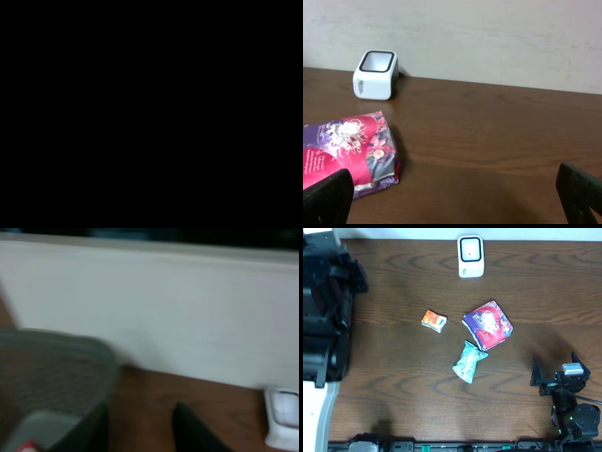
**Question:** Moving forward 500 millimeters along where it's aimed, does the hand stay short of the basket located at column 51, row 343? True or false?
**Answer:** False.

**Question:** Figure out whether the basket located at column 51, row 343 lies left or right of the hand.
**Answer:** left

